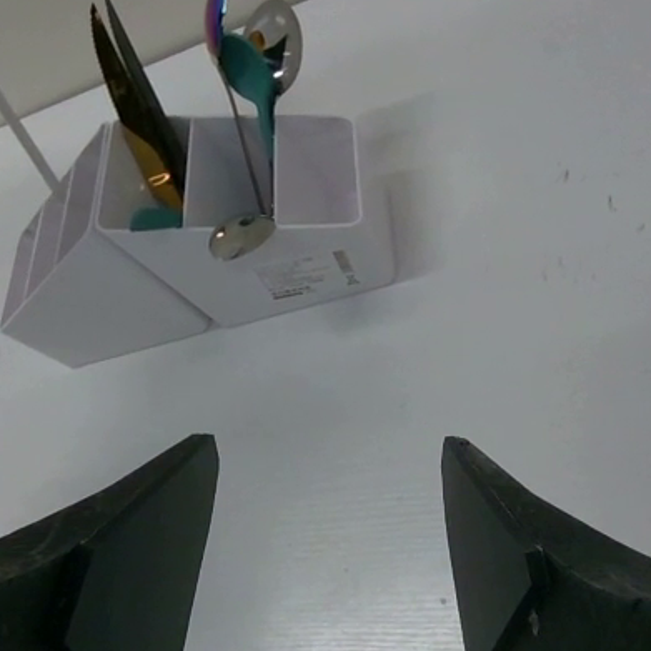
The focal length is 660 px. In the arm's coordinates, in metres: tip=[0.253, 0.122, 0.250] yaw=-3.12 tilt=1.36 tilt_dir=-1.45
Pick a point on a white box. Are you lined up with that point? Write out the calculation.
White box: pixel (82, 303)
Where the gripper would land, going straight down: (527, 592)
Offset right in the picture ≈ -0.266 m
Offset up in the picture ≈ 0.193 m
Picture right, in the arm's axes = (cos(yaw), sin(yaw)) = (cos(-3.12), sin(-3.12)) = (-1.000, -0.022)
Picture up, in the arm's axes = (-sin(yaw), cos(yaw)) = (0.022, -1.000)
Move = offset right * picture right + offset up * picture up = -0.266 * (-1.000, -0.022) + 0.193 * (0.022, -1.000) = (0.270, -0.187) m
New position = tip + move = (0.253, 0.122) + (0.270, -0.187) = (0.523, -0.065) m
Distance to move = sqrt(0.270^2 + (-0.187)^2) = 0.328 m
Lined up (within 0.02 m)? 0.328 >= 0.02, so no
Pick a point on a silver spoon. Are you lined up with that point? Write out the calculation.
Silver spoon: pixel (242, 233)
Where the gripper would land, going straight down: (527, 592)
Offset right in the picture ≈ -0.118 m
Offset up in the picture ≈ 0.188 m
Picture right, in the arm's axes = (cos(yaw), sin(yaw)) = (cos(-3.12), sin(-3.12)) = (-1.000, -0.022)
Picture up, in the arm's axes = (-sin(yaw), cos(yaw)) = (0.022, -1.000)
Move = offset right * picture right + offset up * picture up = -0.118 * (-1.000, -0.022) + 0.188 * (0.022, -1.000) = (0.122, -0.185) m
New position = tip + move = (0.253, 0.122) + (0.122, -0.185) = (0.375, -0.063) m
Distance to move = sqrt(0.122^2 + (-0.185)^2) = 0.222 m
Lined up (within 0.02 m)? 0.222 >= 0.02, so no
